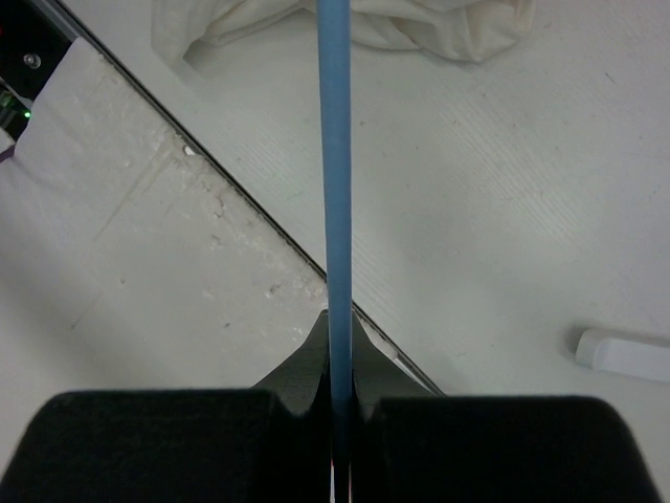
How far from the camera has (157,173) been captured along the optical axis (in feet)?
1.245

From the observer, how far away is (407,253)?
36.2 cm

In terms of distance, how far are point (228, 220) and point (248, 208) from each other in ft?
0.074

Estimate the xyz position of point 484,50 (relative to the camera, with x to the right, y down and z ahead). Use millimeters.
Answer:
(108, -159, 314)

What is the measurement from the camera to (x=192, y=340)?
403mm

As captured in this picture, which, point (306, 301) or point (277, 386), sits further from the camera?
point (306, 301)

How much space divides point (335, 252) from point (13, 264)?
490 mm

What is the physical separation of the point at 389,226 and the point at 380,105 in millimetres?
103

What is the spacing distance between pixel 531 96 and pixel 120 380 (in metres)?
0.470

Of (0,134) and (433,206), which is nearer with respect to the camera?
(433,206)

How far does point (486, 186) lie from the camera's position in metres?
0.343

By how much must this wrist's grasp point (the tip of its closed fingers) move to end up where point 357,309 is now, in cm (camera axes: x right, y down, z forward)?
(1.4, 3.0, 23.0)

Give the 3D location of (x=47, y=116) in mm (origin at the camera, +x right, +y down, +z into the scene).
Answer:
(-281, -134, 387)

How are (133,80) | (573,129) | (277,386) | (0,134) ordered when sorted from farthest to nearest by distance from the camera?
(0,134)
(133,80)
(573,129)
(277,386)

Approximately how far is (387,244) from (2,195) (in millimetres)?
390

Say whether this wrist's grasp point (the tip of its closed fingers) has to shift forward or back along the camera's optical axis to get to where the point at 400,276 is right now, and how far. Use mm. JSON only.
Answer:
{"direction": "forward", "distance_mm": 217}

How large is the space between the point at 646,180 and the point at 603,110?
0.215 feet

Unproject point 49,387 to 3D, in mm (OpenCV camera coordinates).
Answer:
(-317, 140, 439)

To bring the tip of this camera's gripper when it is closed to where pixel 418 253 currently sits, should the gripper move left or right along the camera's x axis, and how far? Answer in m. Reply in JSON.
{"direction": "right", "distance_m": 0.067}

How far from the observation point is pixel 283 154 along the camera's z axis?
36.4 cm

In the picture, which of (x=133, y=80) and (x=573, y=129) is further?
(x=133, y=80)

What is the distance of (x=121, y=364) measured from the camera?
1.381 feet

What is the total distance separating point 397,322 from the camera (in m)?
0.373

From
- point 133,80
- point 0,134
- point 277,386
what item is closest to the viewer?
point 277,386

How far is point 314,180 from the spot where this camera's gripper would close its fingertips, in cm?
23.2

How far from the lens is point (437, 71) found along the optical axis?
1.097 ft

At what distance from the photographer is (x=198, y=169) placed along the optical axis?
1.226ft
